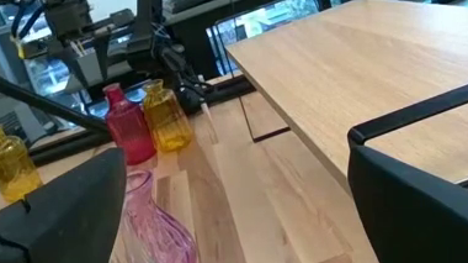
Would turning the camera left reduce the error in centring the yellow vase at column 11, row 168?
yes

When the yellow vase at column 11, row 168 is spotted after the red vase at column 128, row 130 during a straight side-to-side glance across the photo, toward which side, right or left, is the glance moving?
left

Applying a synthetic depth-of-field filter focused right near the lens, which would lose more detail, the red vase at column 128, row 130 or the purple vase at column 164, row 236?
the red vase

Consider two claims. First: the red vase at column 128, row 130 is farther from the lens than the purple vase at column 164, row 236. Second: the purple vase at column 164, row 236 is farther from the lens than the red vase at column 128, row 130. Which one is wrong, the second claim or the first claim?
the second claim

